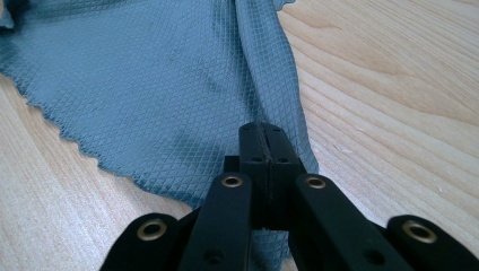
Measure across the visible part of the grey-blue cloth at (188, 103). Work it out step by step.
Physical size ≈ 12.4 cm
Edge pixels: (29, 103), (299, 103)
Apparent size = 299 - 29 = 270 px
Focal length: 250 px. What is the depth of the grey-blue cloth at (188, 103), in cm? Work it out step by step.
Distance from the camera = focal length · physical size / apparent size = 250 · 12.4 / 270 = 11.5 cm
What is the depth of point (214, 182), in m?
0.069
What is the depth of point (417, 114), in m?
0.129
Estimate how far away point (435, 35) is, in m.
0.158
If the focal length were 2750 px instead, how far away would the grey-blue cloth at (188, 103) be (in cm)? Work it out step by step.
Distance from the camera = focal length · physical size / apparent size = 2750 · 12.4 / 270 = 126.3 cm
